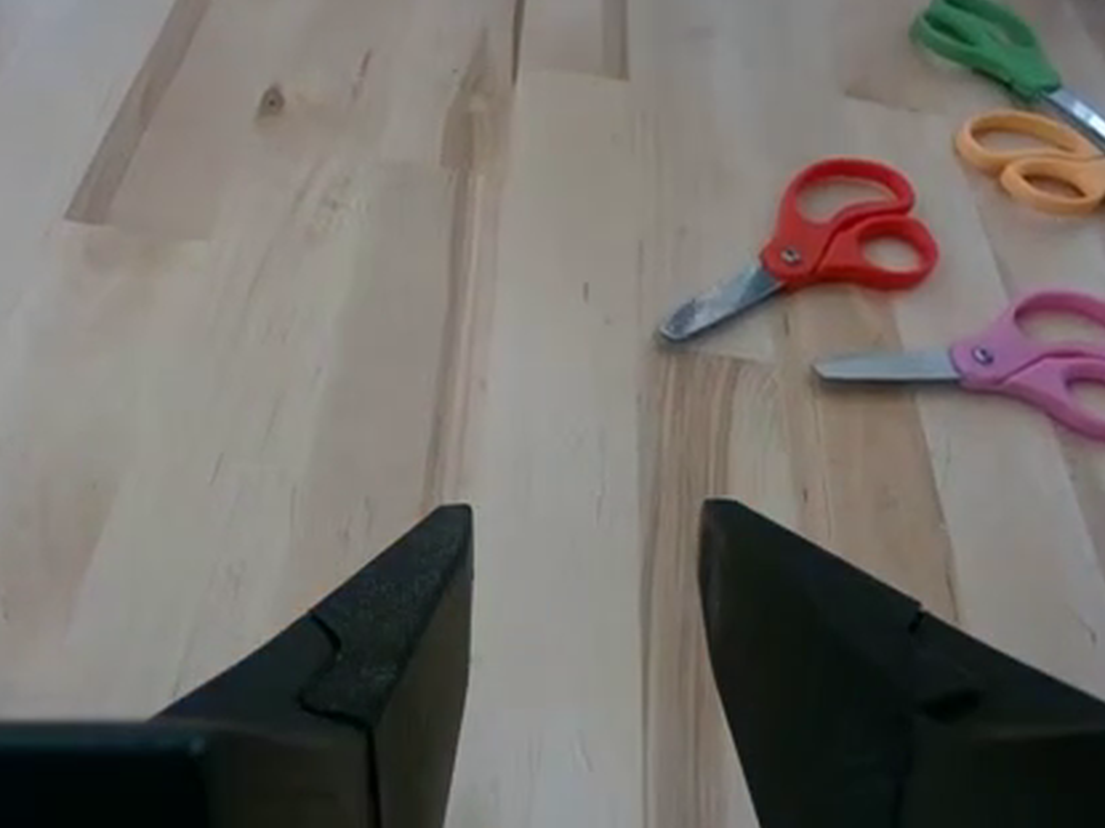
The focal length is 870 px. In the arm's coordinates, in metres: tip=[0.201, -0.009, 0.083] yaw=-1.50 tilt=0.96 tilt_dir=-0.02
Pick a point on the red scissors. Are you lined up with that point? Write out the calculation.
Red scissors: pixel (810, 238)
Going straight down, the gripper lands at: (501, 724)
Error right in the image: about 0.101 m
Error up in the image: about 0.153 m
Image right, in the arm's axes = (cos(yaw), sin(yaw)) = (cos(-1.50), sin(-1.50)) = (0.071, -0.997)
Image up, in the arm's axes = (-sin(yaw), cos(yaw)) = (0.997, 0.071)
Move = error right * image right + error up * image up = 0.101 * (0.071, -0.997) + 0.153 * (0.997, 0.071) = (0.160, -0.090) m
Goal = tip + move = (0.201, -0.009) + (0.160, -0.090) = (0.361, -0.099) m
Length of the move = sqrt(0.160^2 + (-0.090)^2) = 0.184 m
Lined up (within 0.02 m)? 0.184 >= 0.02, so no
